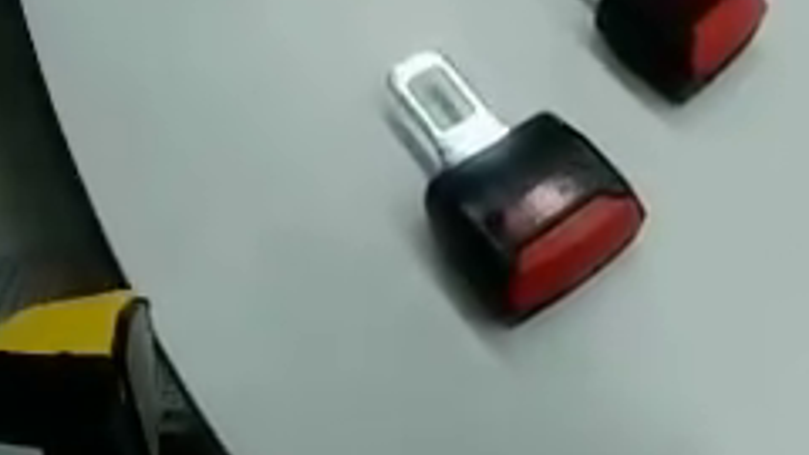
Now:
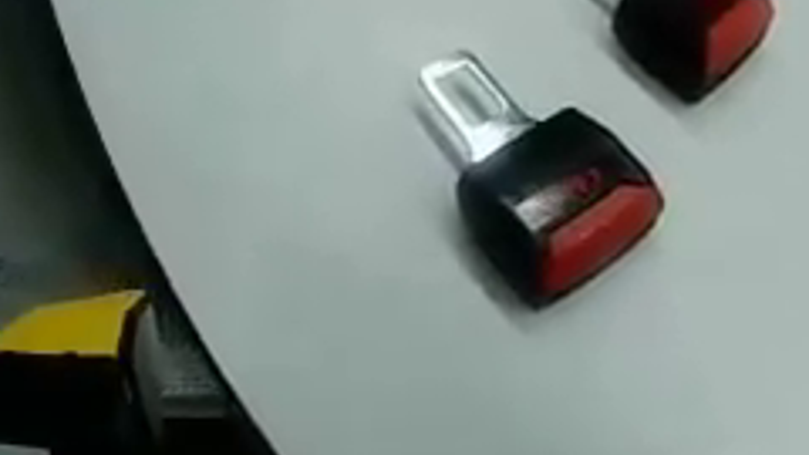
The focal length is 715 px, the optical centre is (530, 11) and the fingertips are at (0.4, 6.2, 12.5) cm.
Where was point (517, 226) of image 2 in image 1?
[487, 242]
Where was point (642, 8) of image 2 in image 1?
[625, 2]
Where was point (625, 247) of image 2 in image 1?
[603, 262]
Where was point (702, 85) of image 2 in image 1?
[689, 85]
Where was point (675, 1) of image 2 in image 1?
out of view
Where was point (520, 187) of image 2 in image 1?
[492, 198]
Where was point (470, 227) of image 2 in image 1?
[440, 240]
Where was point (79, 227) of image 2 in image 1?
[57, 244]
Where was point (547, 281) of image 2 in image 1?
[519, 298]
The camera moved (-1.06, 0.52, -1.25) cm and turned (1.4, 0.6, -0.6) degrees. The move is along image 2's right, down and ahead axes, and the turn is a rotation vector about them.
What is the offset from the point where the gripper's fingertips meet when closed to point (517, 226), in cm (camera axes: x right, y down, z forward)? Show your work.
Same point in image 1: (487, 242)
Lens distortion: small
Corrected for the turn = (487, 242) rotated by (-1.4, -0.6, 0.6) degrees = (477, 261)
Disparity in x = 477 - 517 = -40 px
Pixels from centre = 477 - 530 = -53 px
Depth = (focal length * move right - pixels from centre * move ahead) / disparity = (715 * (-1.06) - (-53) * (-1.25)) / (-40) = (-757.9 - 66.25) / (-40) = -824.15 / (-40) = 20.6 cm
Right of the camera ≈ -0.4 cm
Down from the camera ≈ 6.4 cm
From the fingertips = (right, down, depth) - fingertips = (-0.4, 6.4, 20.6) - (0.4, 6.2, 12.5) = (-0.8, 0.2, 8.1) cm
Between the fingers? no
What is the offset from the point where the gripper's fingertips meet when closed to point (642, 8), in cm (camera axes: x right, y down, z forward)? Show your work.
Same point in image 1: (625, 2)
Lens distortion: small
Corrected for the turn = (625, 2) rotated by (-1.4, -0.6, 0.6) degrees = (617, 20)
Disparity in x = 617 - 642 = -25 px
Pixels from centre = 617 - 530 = 87 px
Depth = (focal length * move right - pixels from centre * move ahead) / disparity = (715 * (-1.06) - 87 * (-1.25)) / (-25) = (-757.9 - (-108.75)) / (-25) = -649.15 / (-25) = 26.0 cm
Right of the camera = (x - centre x) * depth / focal length = (642 - 530) * 26.0 / 715 = 4.1 cm
Down from the camera = (y - centre y) * depth / focal length = (8 - 11) * 26.0 / 715 = -0.1 cm
From the fingertips = (right, down, depth) - fingertips = (4.1, -0.1, 26.0) - (0.4, 6.2, 12.5) = (3.7, -6.3, 13.5) cm
Between the fingers? no
